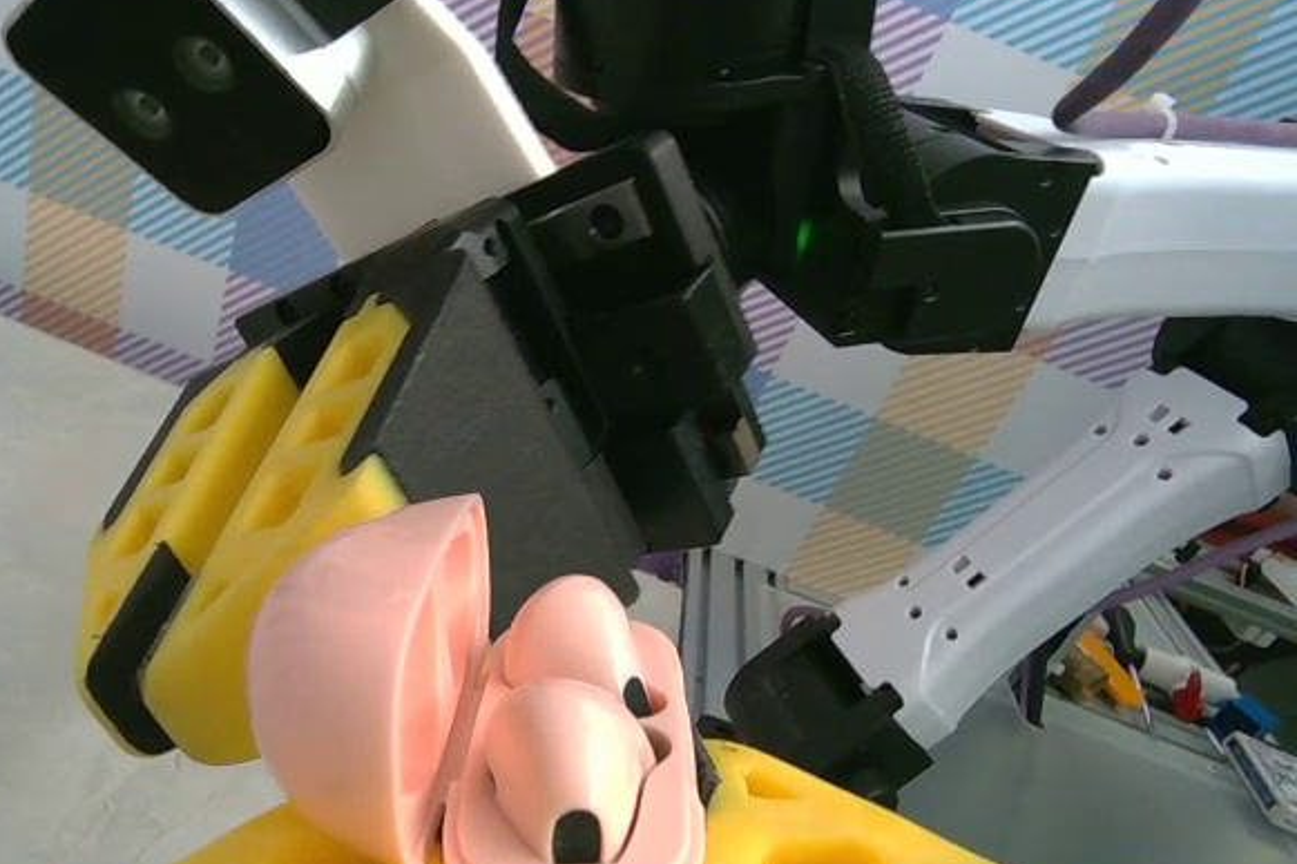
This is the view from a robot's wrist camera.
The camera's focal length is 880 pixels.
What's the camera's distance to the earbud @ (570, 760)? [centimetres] 6.2cm
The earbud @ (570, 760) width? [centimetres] 1.2cm
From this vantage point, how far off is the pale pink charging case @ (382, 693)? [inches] 2.3in
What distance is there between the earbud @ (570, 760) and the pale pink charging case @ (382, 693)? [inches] 0.6in
